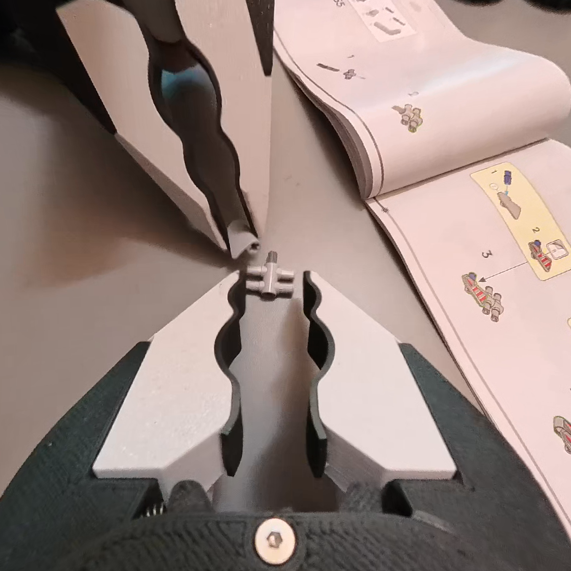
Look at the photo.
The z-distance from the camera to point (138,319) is 16.1cm.
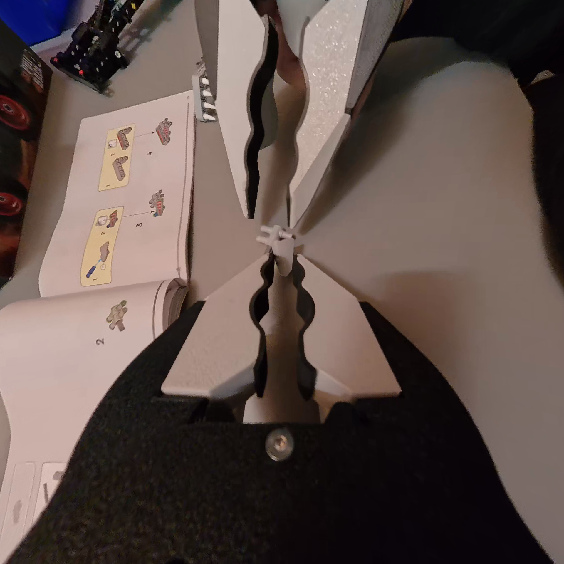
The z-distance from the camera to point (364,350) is 7.6cm.
